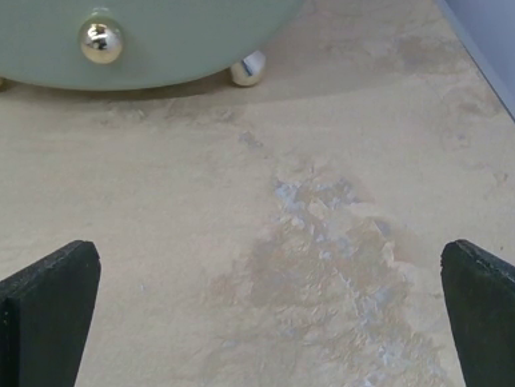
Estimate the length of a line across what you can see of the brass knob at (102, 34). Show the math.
True span: about 2.1 cm
Edges: (102, 19), (102, 63)
Span in pixels = 63 - 19 = 44 px
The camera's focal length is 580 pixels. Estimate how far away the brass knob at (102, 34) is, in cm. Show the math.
Distance from the camera = focal length * true span / span in pixels = 580 * 2.1 / 44 = 27.7 cm
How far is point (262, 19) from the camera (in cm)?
29.5
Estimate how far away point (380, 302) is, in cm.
26.9
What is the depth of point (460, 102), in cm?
36.6
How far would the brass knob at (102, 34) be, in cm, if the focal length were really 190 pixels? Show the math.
Distance from the camera = focal length * true span / span in pixels = 190 * 2.1 / 44 = 9.1 cm
